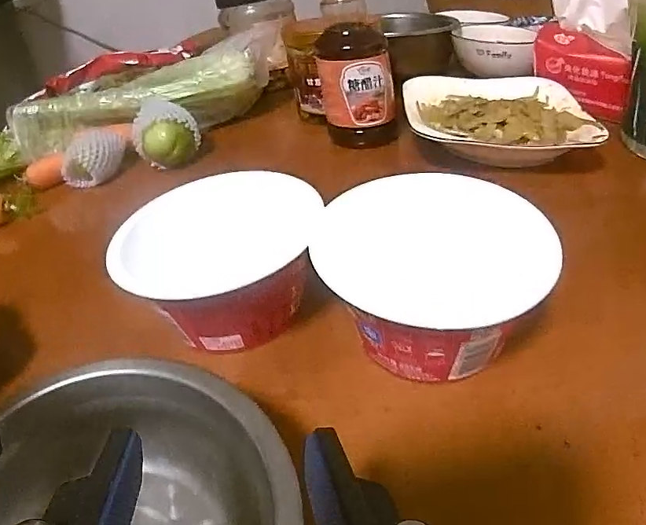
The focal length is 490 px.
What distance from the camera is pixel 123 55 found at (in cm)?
49.6

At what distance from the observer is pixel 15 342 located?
0.857 ft

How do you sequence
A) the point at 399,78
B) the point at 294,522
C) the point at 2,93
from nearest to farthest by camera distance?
the point at 294,522 → the point at 399,78 → the point at 2,93

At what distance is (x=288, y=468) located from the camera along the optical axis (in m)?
0.137

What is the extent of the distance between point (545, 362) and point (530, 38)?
17.61 inches

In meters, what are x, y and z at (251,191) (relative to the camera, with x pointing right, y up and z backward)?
(-0.039, 0.040, -0.267)

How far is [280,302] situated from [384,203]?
0.232ft

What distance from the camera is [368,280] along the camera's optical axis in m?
0.188

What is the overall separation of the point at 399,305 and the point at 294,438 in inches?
2.83

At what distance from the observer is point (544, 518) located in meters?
0.150

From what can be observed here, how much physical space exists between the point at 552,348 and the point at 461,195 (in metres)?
0.087

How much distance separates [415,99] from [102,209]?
0.966ft

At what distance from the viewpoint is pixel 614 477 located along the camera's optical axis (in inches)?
6.18

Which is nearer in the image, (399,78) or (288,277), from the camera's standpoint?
(288,277)

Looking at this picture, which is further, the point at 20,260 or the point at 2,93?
the point at 2,93

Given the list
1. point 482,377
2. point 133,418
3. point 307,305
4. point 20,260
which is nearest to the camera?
point 133,418

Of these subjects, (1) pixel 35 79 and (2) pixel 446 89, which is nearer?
(2) pixel 446 89

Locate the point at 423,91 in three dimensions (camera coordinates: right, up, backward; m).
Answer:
(0.098, 0.160, -0.432)

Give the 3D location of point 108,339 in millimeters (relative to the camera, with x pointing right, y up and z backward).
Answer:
(-121, -43, -254)

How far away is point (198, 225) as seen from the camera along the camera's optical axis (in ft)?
0.863

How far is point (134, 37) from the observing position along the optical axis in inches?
50.45

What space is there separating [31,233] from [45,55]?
3.986 feet

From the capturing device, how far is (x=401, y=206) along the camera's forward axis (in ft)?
0.788
